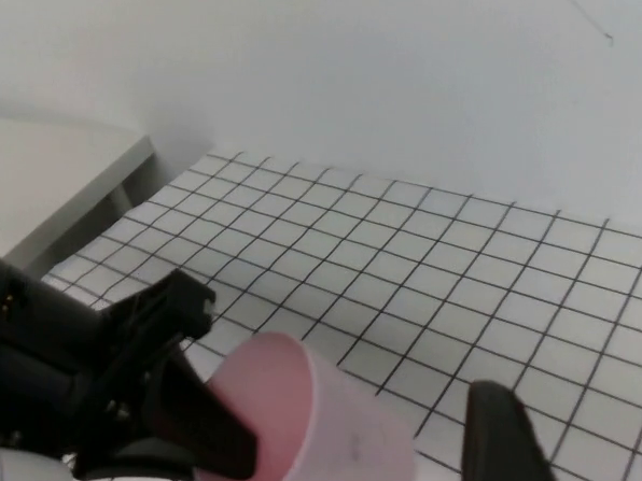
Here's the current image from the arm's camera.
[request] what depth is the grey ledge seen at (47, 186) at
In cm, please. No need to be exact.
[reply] 88 centimetres
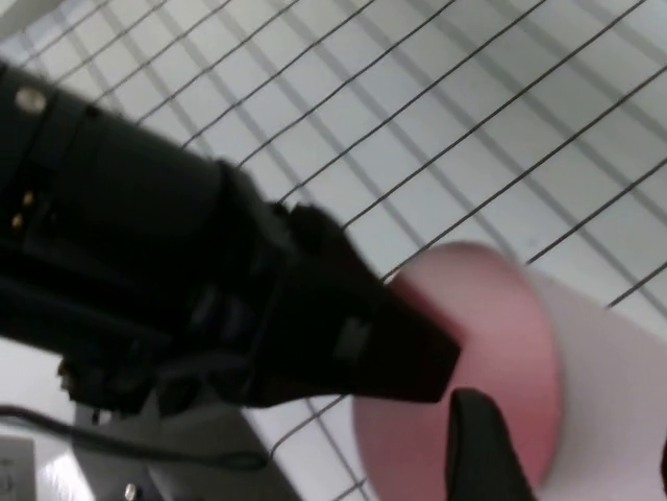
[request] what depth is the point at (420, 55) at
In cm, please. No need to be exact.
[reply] 45 centimetres
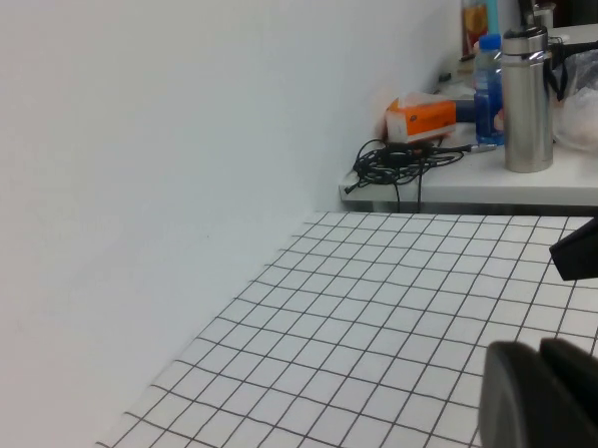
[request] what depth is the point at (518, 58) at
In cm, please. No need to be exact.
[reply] 96 centimetres
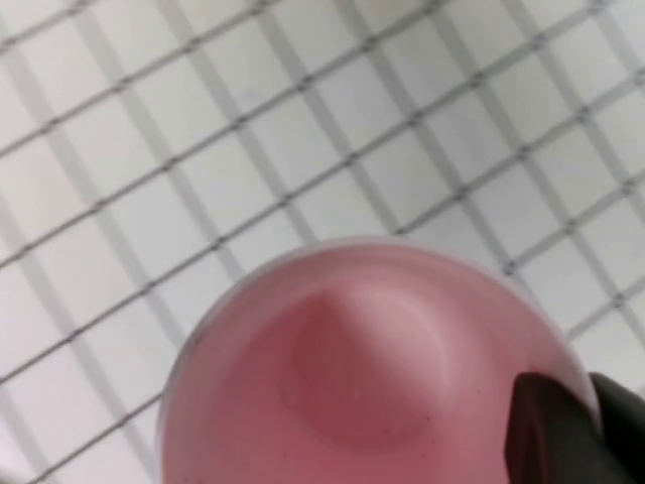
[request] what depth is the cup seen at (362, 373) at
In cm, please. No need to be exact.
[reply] 16 centimetres
